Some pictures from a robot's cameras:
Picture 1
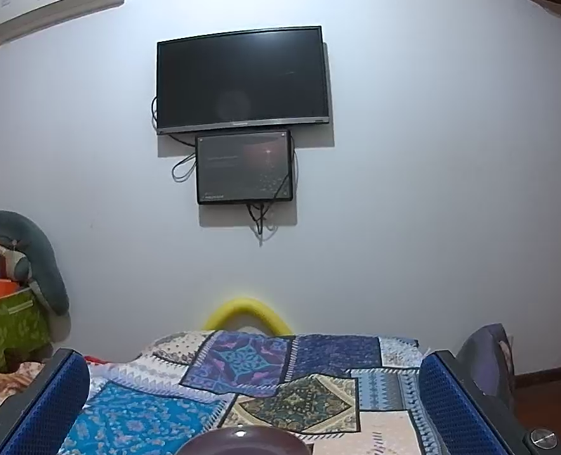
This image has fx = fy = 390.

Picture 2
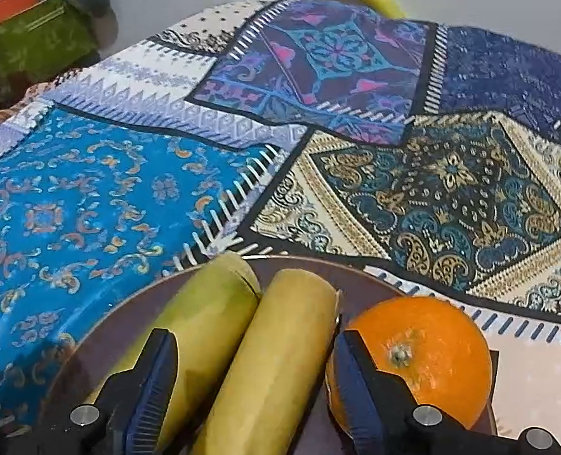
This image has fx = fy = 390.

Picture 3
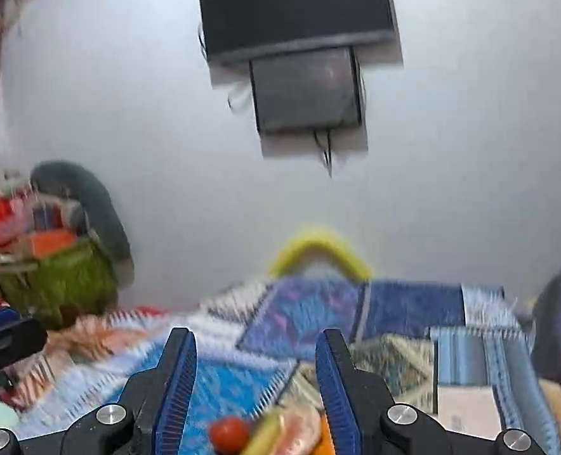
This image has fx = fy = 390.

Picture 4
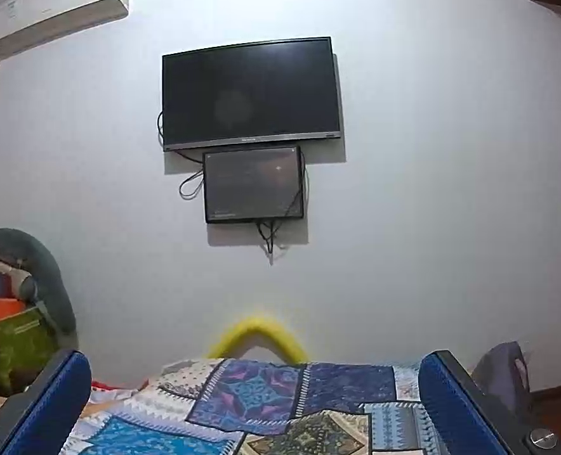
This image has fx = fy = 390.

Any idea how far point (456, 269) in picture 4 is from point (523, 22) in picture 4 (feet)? 4.2 ft
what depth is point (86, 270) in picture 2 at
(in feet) 0.7 ft
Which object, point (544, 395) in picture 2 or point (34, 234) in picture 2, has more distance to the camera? Point (34, 234) in picture 2
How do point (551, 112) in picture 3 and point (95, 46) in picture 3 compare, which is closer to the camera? Point (551, 112) in picture 3
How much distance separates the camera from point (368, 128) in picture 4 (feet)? 5.1 ft
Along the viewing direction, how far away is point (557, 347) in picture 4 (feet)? 4.9 ft
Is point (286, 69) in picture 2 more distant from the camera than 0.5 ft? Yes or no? Yes
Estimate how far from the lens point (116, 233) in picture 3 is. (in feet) 5.5 ft
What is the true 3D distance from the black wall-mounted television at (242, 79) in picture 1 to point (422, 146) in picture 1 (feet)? 2.6 ft
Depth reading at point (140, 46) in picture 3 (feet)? 5.1 ft
